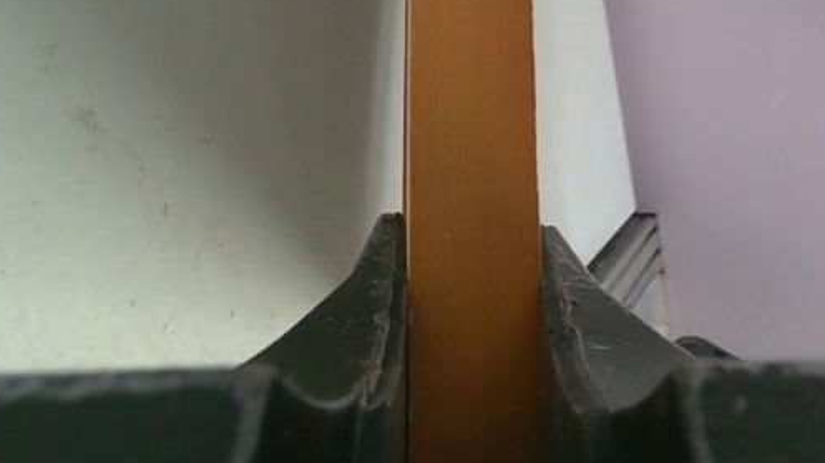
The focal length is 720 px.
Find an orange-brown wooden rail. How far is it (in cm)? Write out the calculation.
Pixel: (470, 48)
Endpoints: (406, 149), (535, 146)
Size in the image = sqrt((535 - 406)^2 + (149 - 146)^2) = 129 px
Real size ≈ 1.9 cm
Distance from the camera = focal length * real size / size in the image = 720 * 1.9 / 129 = 10.6 cm
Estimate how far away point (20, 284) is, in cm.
25.6
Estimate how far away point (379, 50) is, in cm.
45.3
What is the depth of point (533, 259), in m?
0.107
